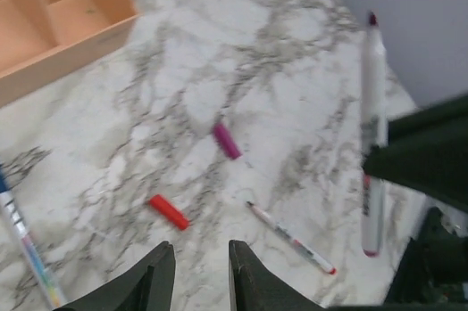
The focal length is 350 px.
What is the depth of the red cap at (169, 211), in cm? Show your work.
Actual size ≈ 4.1 cm
Endpoints: (152, 197), (187, 227)
Size in pixels = √((187 - 152)² + (227 - 197)²) = 46 px
Distance = focal length · actual size / size in pixels = 350 · 4.1 / 46 = 31.2 cm
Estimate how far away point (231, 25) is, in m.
0.43
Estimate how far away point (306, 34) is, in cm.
50.8
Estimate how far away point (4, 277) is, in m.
0.24
